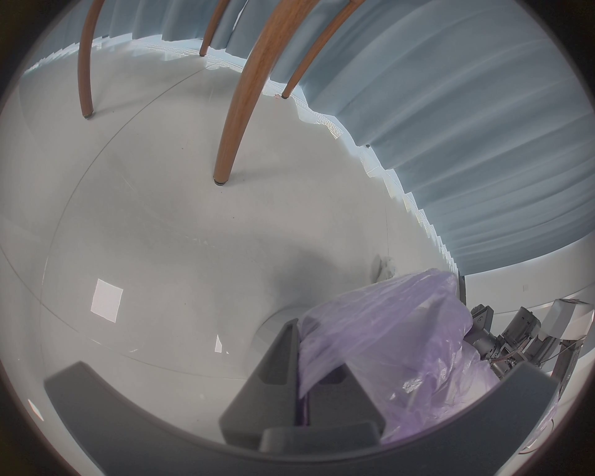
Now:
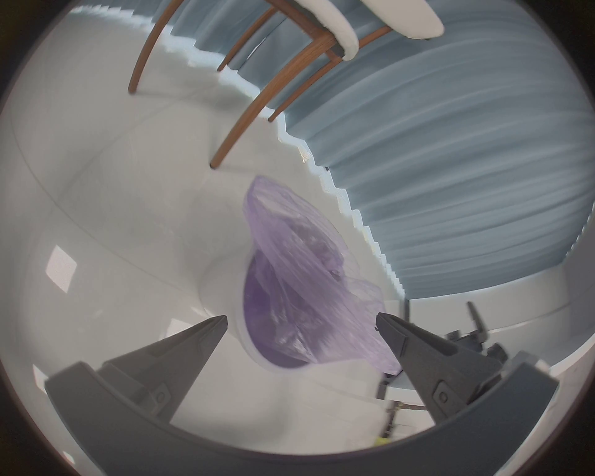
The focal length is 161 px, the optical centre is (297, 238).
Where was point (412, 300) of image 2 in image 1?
[466, 276]
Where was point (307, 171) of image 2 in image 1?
[346, 153]
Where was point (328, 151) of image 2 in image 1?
[368, 124]
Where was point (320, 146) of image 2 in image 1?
[357, 120]
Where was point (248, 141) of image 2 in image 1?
[263, 129]
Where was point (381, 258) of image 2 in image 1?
[436, 240]
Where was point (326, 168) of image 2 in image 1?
[367, 146]
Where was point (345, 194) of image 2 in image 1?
[394, 175]
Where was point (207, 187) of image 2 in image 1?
[217, 217]
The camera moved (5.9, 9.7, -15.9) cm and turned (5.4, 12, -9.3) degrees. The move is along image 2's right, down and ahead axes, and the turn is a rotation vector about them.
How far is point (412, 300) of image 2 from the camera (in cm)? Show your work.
In image 1: (466, 276)
Lens distortion: too large to triangulate
Estimated depth ≈ 210.5 cm
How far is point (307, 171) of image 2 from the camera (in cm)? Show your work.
In image 1: (346, 153)
Lens distortion: too large to triangulate
Estimated depth ≈ 76.1 cm
